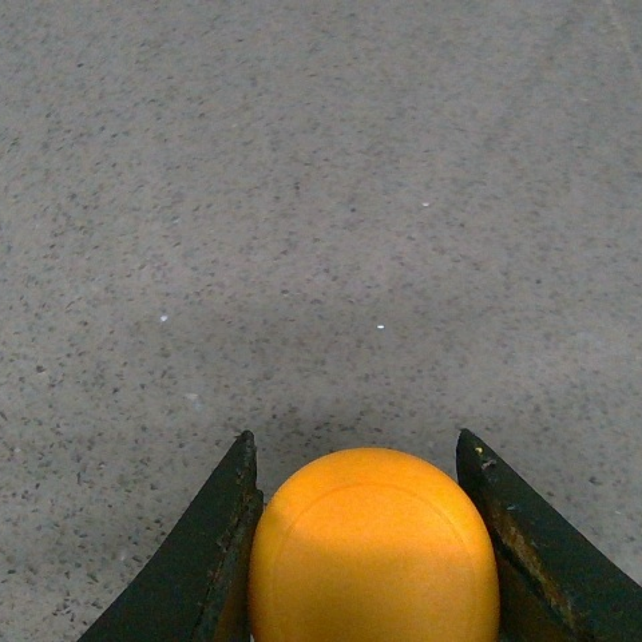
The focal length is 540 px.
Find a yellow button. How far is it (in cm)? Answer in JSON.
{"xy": [372, 549], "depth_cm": 7.5}
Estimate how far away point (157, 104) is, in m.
0.262
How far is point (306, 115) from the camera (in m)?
0.272
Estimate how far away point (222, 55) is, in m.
0.282
